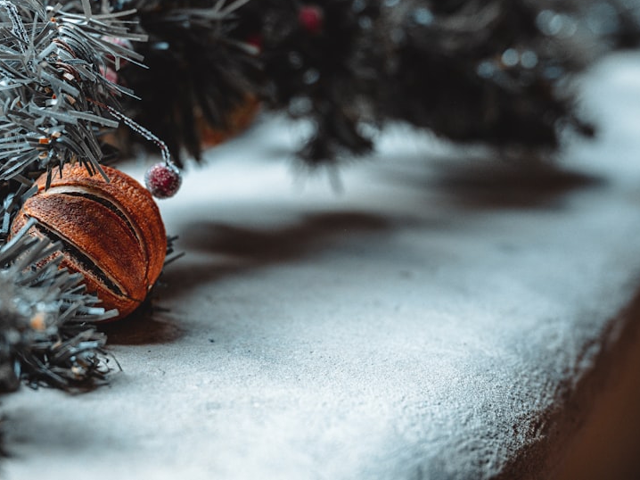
<question>Let me know the depth of the orange ball ornament at (100, 231).</question>
<answer>In camera coordinates, the orange ball ornament at (100, 231) has a depth of 37.8 cm.</answer>
<question>Tell me the distance from the viewpoint to the surface at (105, 238).</question>
<answer>The surface at (105, 238) lies at roughly 37.8 cm from the camera.</answer>
<question>What's the 3D distance the surface at (105, 238) to the orange ball ornament at (100, 231)?</question>
<answer>The vector from the surface at (105, 238) to the orange ball ornament at (100, 231) has a length of 0.3 cm.</answer>
<question>Can you tell how far the surface at (32, 36) is from the camera?</question>
<answer>The depth of the surface at (32, 36) is 36.3 cm.</answer>
<question>I'm wondering how far the surface at (32, 36) is from the surface at (52, 115).</question>
<answer>The vector from the surface at (52, 115) to the surface at (32, 36) has a length of 2.8 cm.</answer>
<question>Give me the range from the camera to the surface at (52, 115).</question>
<answer>The surface at (52, 115) has a depth from the camera of 35.8 cm.</answer>
<question>Need depth of the surface at (73, 243) from the camera.</question>
<answer>Looking through the camera, the surface at (73, 243) is about 37.4 cm away.</answer>
